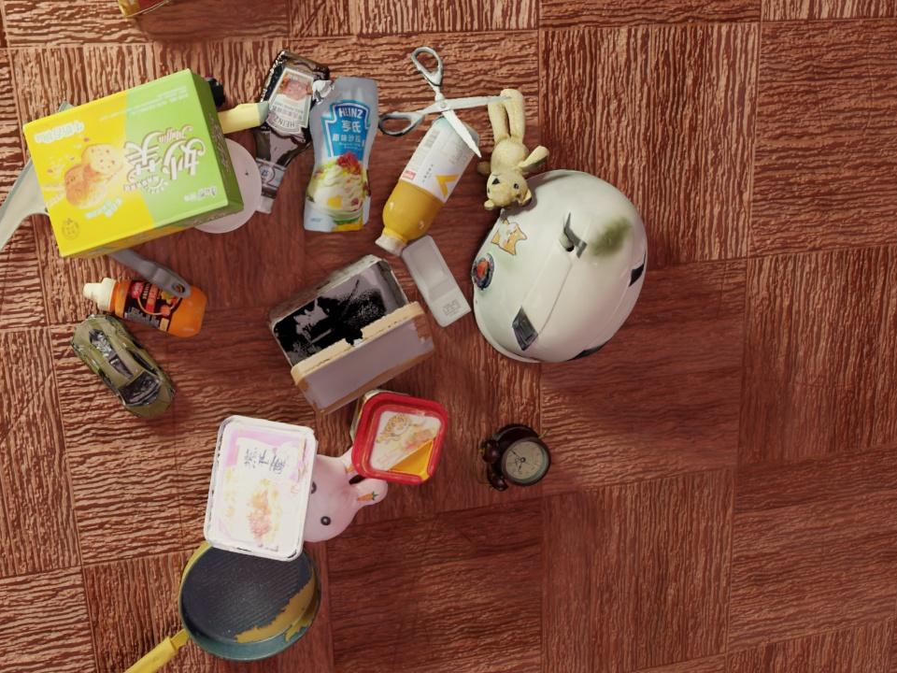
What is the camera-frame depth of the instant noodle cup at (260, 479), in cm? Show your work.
Opposite edges: (269, 420), (247, 555)
Actual size parallel to the image plane ≈ 18.0 cm
Apparent size = sqrt((269 - 247)^2 + (555 - 420)^2) = 137 px
Focal length ≈ 860 px
Depth = focal length * actual size / apparent size = 860 * 18.0 / 137 = 113.0 cm
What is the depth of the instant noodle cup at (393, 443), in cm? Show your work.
Opposite edges: (353, 437), (444, 436)
Actual size parallel to the image plane ≈ 12.2 cm
Apparent size = sqrt((444 - 353)^2 + (437 - 436)^2) = 91 px
Depth = focal length * actual size / apparent size = 860 * 12.2 / 91 = 115.3 cm
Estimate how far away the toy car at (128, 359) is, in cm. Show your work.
Opposite edges: (83, 320), (165, 410)
Actual size parallel to the image plane ≈ 15.6 cm
Apparent size = sqrt((165 - 83)^2 + (410 - 320)^2) = 122 px
Depth = focal length * actual size / apparent size = 860 * 15.6 / 122 = 110.0 cm
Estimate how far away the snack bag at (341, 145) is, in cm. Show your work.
Opposite edges: (345, 76), (337, 231)
Actual size parallel to the image plane ≈ 19.5 cm
Apparent size = sqrt((345 - 337)^2 + (231 - 76)^2) = 155 px
Depth = focal length * actual size / apparent size = 860 * 19.5 / 155 = 108.2 cm
